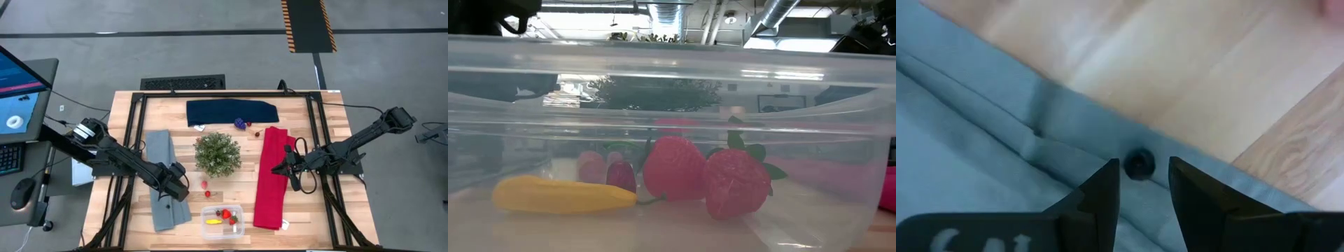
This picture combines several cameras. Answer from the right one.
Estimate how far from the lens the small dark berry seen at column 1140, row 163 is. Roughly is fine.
I'd estimate 4 in.
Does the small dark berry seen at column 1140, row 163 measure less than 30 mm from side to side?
yes
